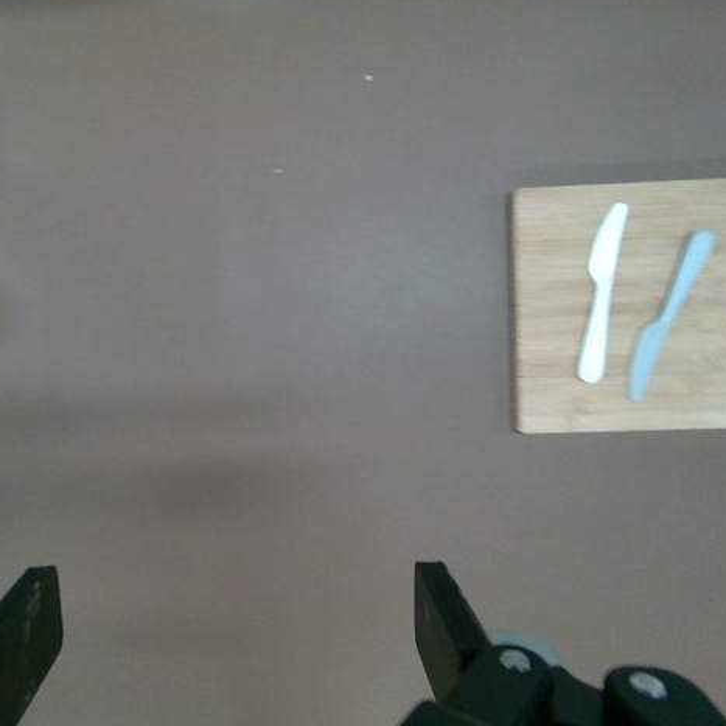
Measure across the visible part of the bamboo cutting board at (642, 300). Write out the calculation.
True size ≈ 23.7 cm
Edge pixels: (640, 183), (646, 429)
Size in the image = sqrt((646 - 640)^2 + (429 - 183)^2) = 246 px
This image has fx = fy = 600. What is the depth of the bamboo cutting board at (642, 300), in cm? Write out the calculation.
Distance from the camera = focal length * true size / size in the image = 600 * 23.7 / 246 = 57.8 cm
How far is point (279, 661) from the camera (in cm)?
62.5
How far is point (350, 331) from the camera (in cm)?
60.6
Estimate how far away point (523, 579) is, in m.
0.607
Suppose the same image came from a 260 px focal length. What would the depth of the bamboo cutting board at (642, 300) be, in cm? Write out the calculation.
Distance from the camera = focal length * true size / size in the image = 260 * 23.7 / 246 = 25.0 cm
